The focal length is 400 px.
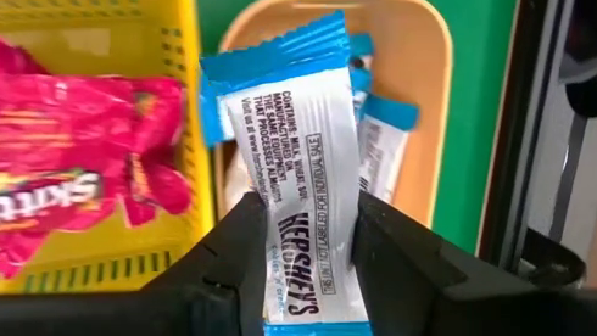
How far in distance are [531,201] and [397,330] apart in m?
0.276

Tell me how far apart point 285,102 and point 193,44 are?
7.4 centimetres

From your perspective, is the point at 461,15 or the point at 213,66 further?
the point at 461,15

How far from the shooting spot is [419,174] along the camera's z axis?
0.688 ft

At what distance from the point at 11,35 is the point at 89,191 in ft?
0.266

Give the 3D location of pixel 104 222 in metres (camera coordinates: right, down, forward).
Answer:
(-0.105, 0.029, 0.208)

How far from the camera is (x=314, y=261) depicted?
0.338 ft

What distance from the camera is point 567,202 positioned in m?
0.337

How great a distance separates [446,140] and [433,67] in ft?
0.324

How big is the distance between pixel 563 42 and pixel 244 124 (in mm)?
260

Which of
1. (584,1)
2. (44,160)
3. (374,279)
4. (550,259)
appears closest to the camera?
(374,279)

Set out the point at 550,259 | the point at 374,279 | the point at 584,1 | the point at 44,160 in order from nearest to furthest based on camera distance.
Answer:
the point at 374,279
the point at 44,160
the point at 584,1
the point at 550,259

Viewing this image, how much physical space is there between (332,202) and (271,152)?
19 millimetres

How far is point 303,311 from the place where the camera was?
0.109 meters

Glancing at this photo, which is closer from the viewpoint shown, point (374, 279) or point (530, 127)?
point (374, 279)

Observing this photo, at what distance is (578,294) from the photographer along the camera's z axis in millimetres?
40

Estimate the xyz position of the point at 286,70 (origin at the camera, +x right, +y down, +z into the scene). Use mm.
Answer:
(-3, -22, 88)

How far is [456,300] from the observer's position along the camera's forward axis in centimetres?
5.8

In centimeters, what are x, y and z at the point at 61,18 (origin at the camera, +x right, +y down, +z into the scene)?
(-10.3, -6.5, 16.0)

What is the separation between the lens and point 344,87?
0.089m

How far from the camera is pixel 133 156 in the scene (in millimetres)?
160

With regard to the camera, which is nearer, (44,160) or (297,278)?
(297,278)

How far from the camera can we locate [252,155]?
0.094 meters
